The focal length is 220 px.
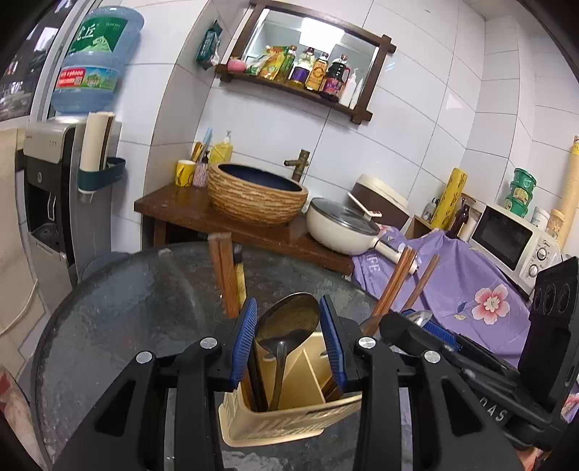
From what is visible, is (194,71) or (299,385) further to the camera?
(194,71)

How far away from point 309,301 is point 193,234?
72.7 cm

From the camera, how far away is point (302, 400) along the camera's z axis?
167 millimetres

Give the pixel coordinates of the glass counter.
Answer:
(119, 326)

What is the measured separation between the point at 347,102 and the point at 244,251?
0.811 metres

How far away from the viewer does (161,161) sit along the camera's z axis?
0.721 m

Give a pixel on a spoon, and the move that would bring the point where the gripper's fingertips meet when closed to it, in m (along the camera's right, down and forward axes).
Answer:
(286, 322), offset (-0.001, 0.009, -0.012)

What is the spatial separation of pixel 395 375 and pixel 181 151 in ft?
3.511

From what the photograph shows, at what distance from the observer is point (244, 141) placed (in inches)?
38.77

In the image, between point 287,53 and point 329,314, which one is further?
point 287,53

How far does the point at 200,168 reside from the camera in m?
0.888

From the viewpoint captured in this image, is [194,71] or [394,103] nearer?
[194,71]

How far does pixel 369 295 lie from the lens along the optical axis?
60.4 centimetres

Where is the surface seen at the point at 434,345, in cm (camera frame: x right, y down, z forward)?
(8.2, 5.7, 9.6)

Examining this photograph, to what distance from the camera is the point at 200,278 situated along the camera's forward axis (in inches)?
17.15

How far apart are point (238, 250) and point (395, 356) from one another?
0.103 m

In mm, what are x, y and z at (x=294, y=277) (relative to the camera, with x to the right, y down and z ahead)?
(13, 86, 566)

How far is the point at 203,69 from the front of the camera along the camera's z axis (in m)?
0.677

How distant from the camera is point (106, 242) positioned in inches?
27.88
